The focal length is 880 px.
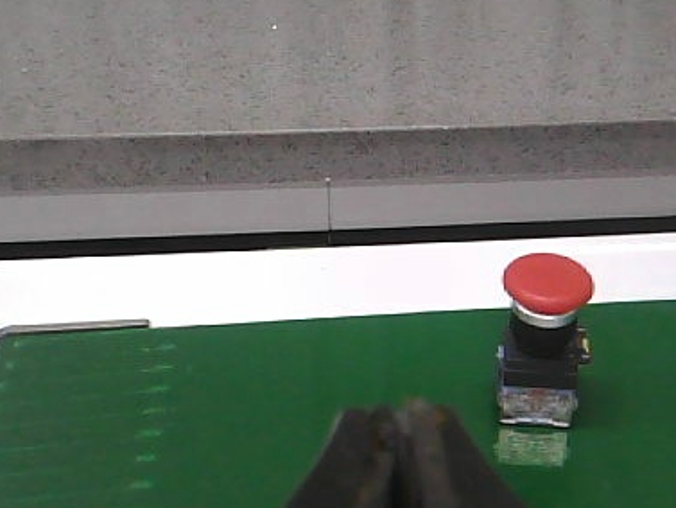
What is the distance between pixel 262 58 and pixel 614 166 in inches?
10.98

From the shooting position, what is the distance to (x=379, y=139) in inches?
23.23

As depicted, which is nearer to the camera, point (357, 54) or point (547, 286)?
point (547, 286)

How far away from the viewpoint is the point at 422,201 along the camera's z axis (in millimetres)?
623

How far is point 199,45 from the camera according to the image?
0.71m

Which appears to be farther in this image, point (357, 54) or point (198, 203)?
point (357, 54)

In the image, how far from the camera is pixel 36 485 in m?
0.38

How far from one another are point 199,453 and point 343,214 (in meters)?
0.27

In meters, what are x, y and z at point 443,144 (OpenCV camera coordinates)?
(0.072, -0.074, 0.593)

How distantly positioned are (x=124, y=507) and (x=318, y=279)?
26.5 centimetres

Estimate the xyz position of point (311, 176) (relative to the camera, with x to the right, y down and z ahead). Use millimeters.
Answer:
(-18, -53, 608)

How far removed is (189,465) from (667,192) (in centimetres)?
40.1

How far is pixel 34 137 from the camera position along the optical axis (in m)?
0.59

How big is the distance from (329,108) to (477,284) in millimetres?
160

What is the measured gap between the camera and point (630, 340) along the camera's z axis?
1.435 feet

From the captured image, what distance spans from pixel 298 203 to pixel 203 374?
21.7 centimetres

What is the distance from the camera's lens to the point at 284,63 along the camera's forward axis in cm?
67.6

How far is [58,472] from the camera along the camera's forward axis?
387 mm

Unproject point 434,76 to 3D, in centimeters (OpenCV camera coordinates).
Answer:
(7.2, -13.1, 64.9)

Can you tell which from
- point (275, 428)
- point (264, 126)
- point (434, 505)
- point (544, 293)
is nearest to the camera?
point (434, 505)

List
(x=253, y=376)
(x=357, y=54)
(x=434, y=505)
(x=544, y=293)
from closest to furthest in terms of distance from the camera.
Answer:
(x=434, y=505) → (x=544, y=293) → (x=253, y=376) → (x=357, y=54)

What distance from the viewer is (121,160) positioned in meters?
0.60

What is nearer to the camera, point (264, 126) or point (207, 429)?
point (207, 429)
